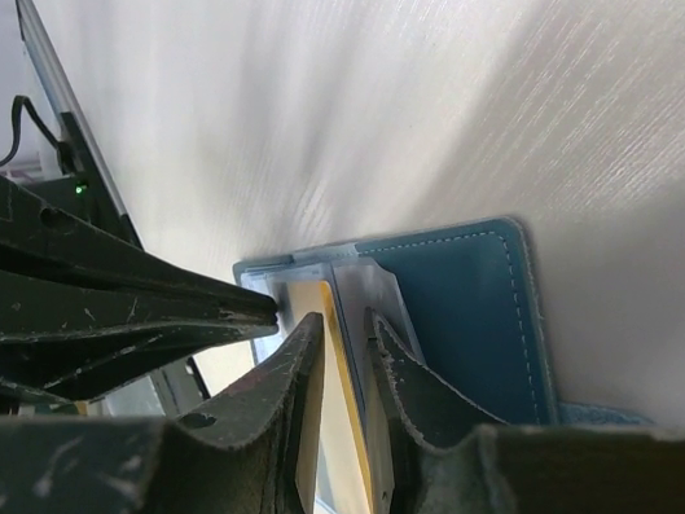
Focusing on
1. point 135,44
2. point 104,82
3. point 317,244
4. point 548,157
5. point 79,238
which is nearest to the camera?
point 548,157

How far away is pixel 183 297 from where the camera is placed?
16.9cm

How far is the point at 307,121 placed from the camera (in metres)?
0.16

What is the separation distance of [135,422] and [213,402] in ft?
0.17

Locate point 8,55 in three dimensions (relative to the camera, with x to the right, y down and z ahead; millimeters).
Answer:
(-414, -251, 632)

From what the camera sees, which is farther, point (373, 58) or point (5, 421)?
point (373, 58)

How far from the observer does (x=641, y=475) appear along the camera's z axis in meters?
0.03

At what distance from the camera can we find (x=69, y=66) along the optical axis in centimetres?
44.5

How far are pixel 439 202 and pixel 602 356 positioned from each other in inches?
1.95

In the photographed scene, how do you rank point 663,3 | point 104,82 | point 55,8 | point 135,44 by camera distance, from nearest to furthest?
point 663,3
point 135,44
point 104,82
point 55,8

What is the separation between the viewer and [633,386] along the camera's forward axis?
0.09 meters

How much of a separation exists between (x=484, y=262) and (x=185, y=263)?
23.0 centimetres

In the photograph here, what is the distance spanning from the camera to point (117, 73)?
0.33 metres

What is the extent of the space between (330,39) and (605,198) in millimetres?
88

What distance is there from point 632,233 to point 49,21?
535 millimetres

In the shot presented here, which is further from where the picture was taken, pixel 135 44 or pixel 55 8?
pixel 55 8

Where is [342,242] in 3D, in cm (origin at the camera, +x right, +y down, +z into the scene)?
(0.0, -0.5, 16.1)

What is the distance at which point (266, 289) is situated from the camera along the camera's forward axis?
0.669ft

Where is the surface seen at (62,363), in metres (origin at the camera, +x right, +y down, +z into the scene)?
(-0.092, 0.035, 0.169)

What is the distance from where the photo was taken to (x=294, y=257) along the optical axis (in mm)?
187

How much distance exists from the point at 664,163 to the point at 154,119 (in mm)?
269

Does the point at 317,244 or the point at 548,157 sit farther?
the point at 317,244

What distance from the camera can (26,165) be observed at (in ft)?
2.36
